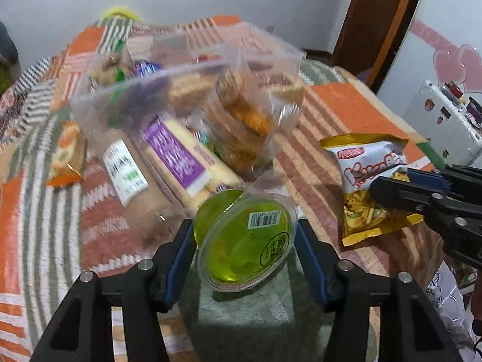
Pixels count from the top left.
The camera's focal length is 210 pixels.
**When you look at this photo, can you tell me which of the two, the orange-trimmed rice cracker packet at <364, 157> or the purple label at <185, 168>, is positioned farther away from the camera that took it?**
Probably the purple label.

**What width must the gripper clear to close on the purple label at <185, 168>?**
Something like 2.2 cm.

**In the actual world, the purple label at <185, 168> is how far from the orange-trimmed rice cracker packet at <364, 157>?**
Roughly 13.3 cm.

